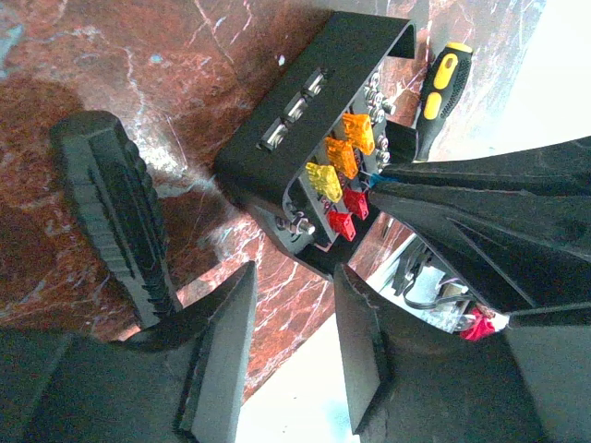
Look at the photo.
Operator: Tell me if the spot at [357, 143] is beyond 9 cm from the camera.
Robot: yes
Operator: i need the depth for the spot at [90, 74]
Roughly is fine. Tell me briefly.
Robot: The spot at [90, 74] sits about 8 cm away.
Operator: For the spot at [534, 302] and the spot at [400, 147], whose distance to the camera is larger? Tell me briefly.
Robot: The spot at [400, 147] is the farther one.
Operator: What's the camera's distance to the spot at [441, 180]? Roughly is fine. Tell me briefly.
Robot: Close to 15 cm.
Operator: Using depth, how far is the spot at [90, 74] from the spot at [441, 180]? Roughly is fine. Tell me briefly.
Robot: Straight line: 12 cm.
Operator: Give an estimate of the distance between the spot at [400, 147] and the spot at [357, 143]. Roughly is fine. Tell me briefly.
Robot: Around 6 cm.
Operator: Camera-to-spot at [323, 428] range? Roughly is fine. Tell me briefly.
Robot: I'd estimate 40 cm.
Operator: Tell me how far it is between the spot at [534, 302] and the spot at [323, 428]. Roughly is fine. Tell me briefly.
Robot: About 33 cm, straight-line.
